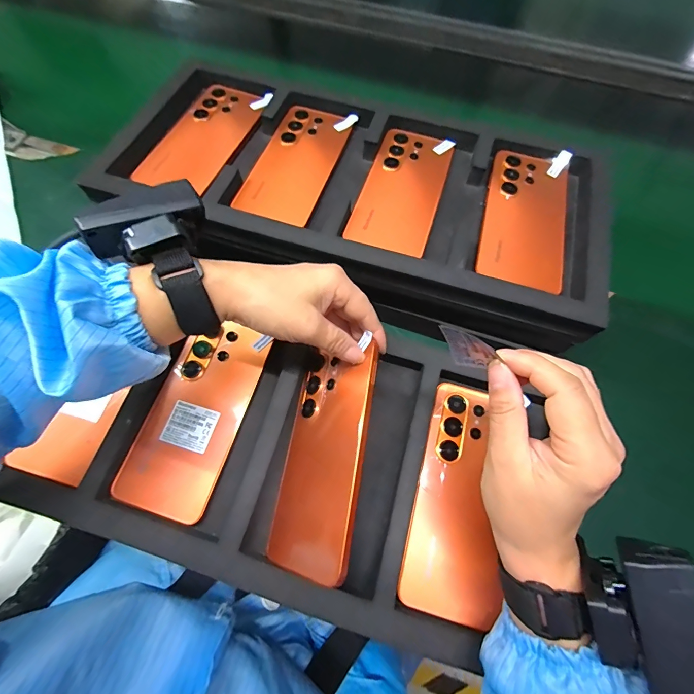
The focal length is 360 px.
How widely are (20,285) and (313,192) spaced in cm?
26.1

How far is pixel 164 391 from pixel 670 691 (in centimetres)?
36.0

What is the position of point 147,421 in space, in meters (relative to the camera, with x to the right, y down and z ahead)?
(-0.168, 0.063, 0.301)

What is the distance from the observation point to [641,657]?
0.170 m

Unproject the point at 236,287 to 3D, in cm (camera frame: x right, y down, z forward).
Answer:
(-6.9, -3.7, 22.3)

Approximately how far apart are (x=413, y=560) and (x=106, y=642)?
197mm

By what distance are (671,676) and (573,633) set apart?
1.51 inches

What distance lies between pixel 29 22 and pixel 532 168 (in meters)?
1.000

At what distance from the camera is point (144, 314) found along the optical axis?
0.680 ft

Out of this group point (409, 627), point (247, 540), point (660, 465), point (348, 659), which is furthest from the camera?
point (660, 465)

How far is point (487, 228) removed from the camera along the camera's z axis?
13.48 inches

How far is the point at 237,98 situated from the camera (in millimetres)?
415

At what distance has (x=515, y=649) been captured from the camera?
0.668 feet

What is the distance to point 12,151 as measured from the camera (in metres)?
0.486

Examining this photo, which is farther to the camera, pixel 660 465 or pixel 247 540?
pixel 660 465

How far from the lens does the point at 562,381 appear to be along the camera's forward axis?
0.575 feet

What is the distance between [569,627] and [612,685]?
32 mm

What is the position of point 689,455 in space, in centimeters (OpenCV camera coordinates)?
(68.6, 21.7, 71.6)

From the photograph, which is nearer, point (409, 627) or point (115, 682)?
point (115, 682)

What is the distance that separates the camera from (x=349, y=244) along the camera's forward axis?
320 millimetres

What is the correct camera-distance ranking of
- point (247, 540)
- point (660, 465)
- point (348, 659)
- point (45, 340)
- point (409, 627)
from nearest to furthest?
point (45, 340)
point (409, 627)
point (247, 540)
point (348, 659)
point (660, 465)

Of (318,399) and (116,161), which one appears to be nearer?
(318,399)

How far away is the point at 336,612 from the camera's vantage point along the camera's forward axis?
243mm
